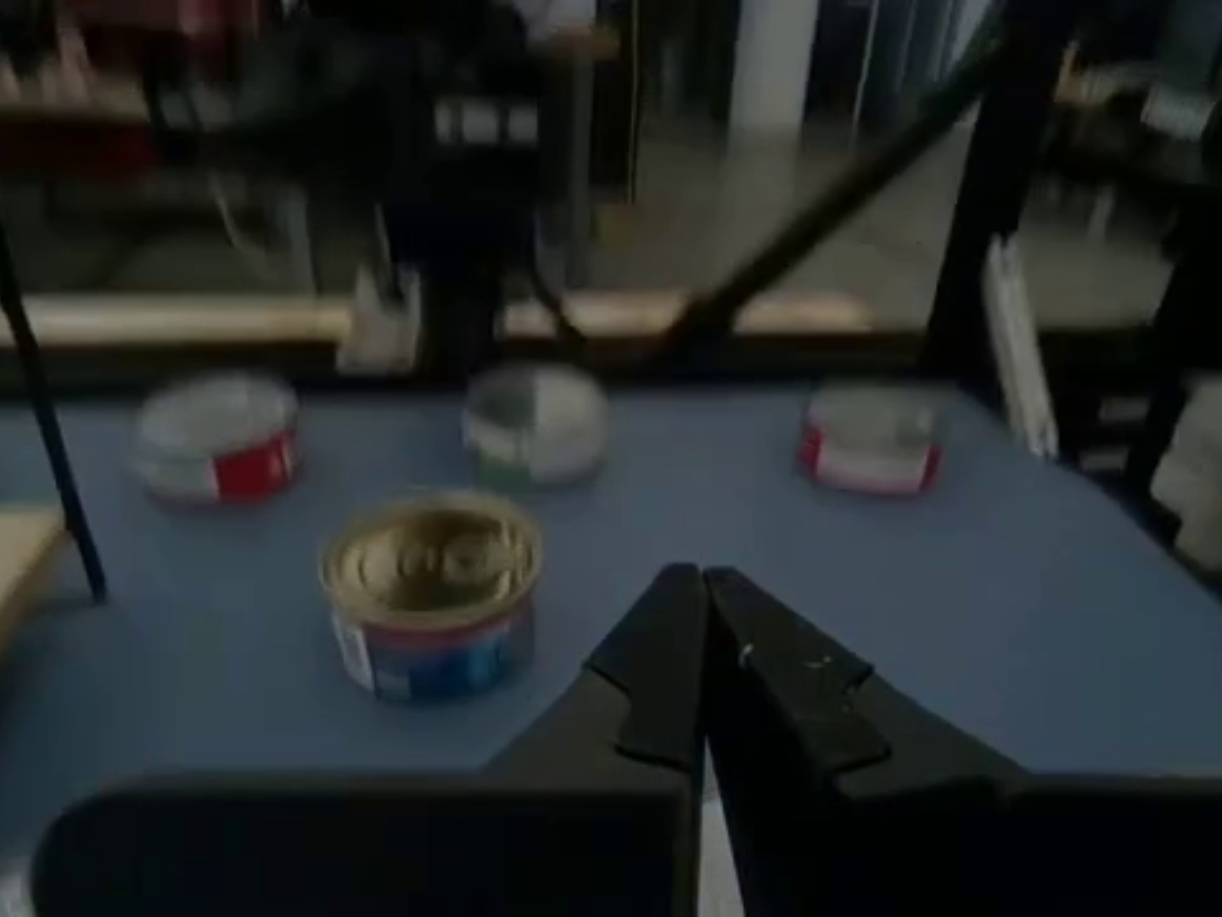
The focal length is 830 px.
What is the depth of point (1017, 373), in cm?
55.2
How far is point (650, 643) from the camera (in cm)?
8.0
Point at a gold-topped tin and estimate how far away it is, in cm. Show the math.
Position in the image: (431, 599)
Edges: (332, 614), (538, 579)
Size in the image = sqrt((538 - 332)^2 + (614 - 579)^2) = 209 px
Actual size ≈ 7.6 cm
Depth = focal length * actual size / size in the image = 830 * 7.6 / 209 = 30.2 cm
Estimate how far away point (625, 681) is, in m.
0.072
